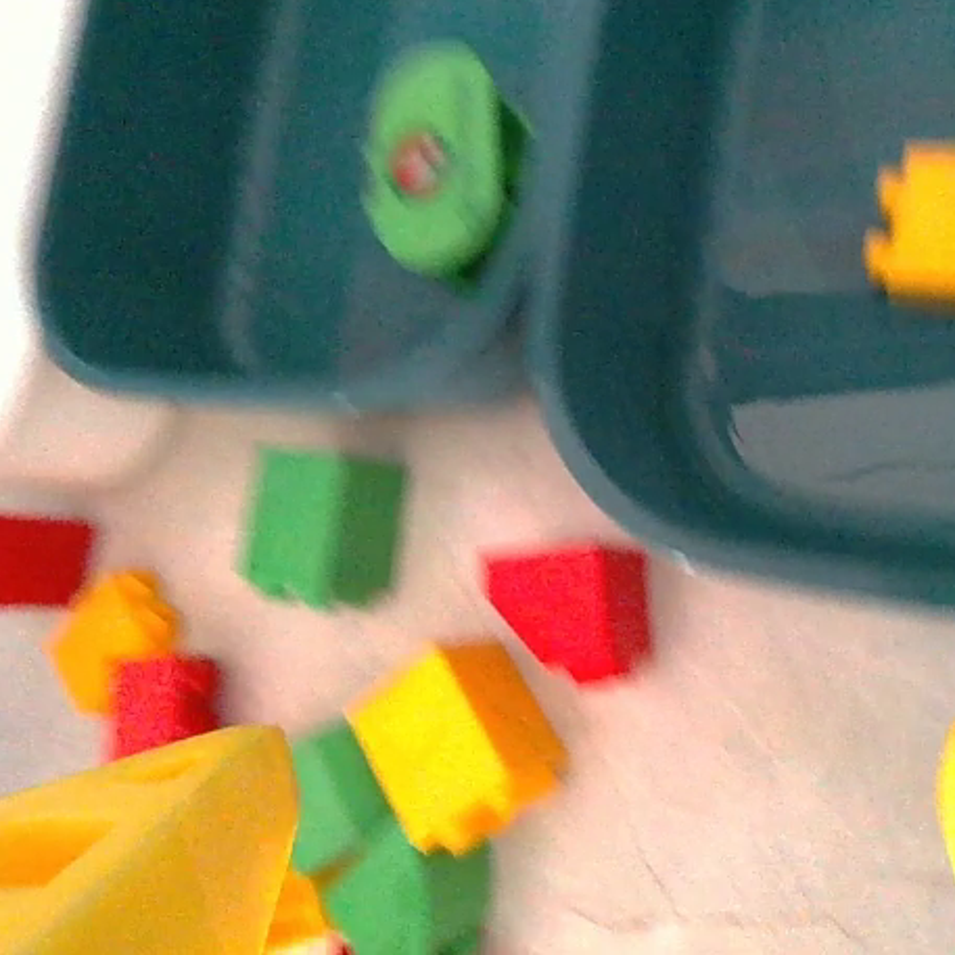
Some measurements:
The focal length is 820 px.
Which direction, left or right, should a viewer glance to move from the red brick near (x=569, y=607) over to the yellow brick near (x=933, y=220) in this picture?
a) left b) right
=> b
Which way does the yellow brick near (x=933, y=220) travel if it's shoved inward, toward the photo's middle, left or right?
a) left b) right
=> a
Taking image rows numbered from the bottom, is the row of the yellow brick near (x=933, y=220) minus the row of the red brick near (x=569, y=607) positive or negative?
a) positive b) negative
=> a
